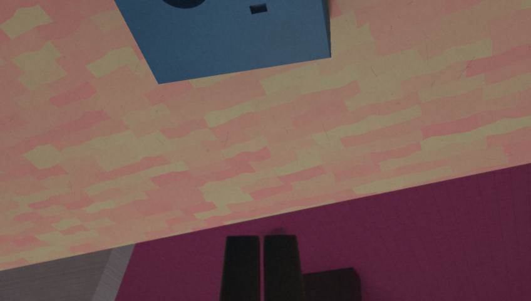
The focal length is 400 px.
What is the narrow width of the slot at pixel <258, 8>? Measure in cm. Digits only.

0.4

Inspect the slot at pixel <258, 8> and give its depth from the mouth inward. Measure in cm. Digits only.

0.3

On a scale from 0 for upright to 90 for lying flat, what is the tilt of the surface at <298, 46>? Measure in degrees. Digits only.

90

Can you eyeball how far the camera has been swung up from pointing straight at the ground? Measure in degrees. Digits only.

46

